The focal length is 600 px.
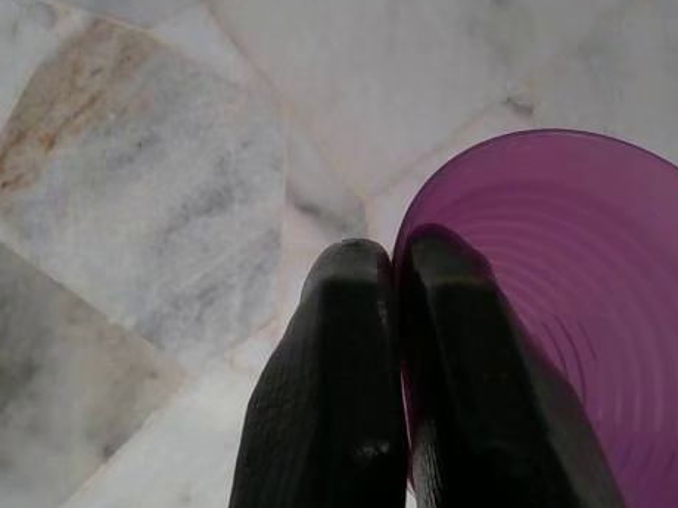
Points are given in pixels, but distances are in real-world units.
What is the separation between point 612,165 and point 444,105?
0.576m

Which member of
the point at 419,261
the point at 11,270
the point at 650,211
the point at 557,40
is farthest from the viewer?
the point at 11,270

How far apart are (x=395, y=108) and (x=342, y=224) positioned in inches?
5.85

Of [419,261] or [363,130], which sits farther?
[363,130]

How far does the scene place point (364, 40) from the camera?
27.42 inches

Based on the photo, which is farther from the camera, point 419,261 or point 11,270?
point 11,270

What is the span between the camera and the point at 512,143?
122 mm

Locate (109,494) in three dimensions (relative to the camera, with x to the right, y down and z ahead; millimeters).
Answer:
(-282, 296, 755)

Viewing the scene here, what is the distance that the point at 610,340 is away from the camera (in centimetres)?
12.7

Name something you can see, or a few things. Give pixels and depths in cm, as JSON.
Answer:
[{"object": "purple plastic cup", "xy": [622, 337], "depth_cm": 12.6}]

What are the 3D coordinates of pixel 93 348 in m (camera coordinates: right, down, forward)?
(-0.308, 0.118, 0.760)

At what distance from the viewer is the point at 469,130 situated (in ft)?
2.196

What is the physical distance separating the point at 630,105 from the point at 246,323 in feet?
1.628

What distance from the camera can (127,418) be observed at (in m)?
0.750

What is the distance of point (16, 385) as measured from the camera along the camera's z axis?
0.783m

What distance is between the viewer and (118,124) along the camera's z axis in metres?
0.759

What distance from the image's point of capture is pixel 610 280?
0.418 feet

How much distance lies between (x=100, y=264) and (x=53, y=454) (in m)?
0.247
